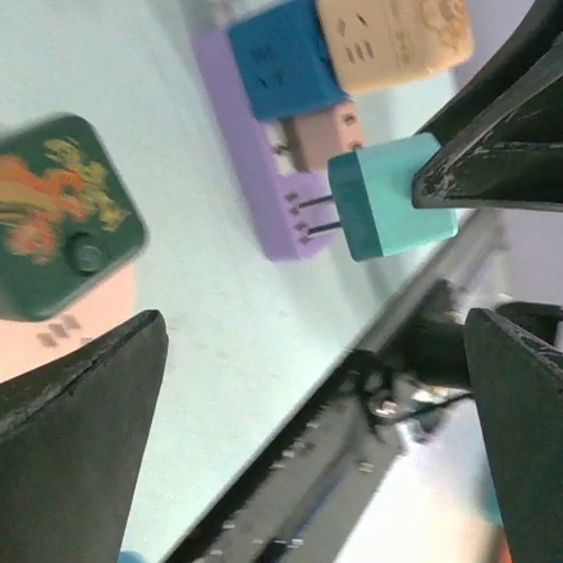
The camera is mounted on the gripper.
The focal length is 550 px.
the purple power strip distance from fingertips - 22cm
